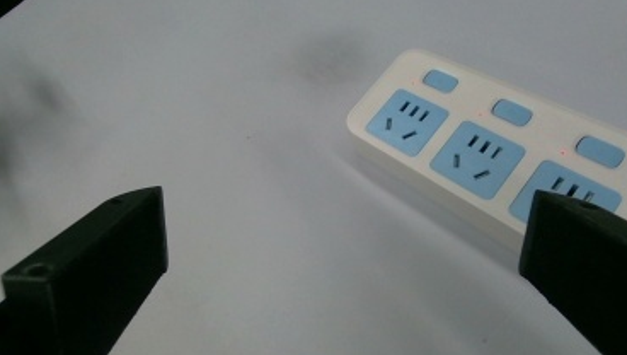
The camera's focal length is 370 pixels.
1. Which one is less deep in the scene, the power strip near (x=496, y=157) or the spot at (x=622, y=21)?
Should be the power strip near (x=496, y=157).
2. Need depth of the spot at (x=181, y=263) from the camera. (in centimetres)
About 23.6 centimetres from the camera.
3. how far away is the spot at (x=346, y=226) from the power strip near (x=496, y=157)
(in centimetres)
approx 8.7 centimetres
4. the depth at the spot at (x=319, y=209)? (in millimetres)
About 227 millimetres from the camera.
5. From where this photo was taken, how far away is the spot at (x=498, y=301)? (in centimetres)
Its depth is about 18.1 centimetres.
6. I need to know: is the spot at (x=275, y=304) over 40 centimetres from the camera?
nope
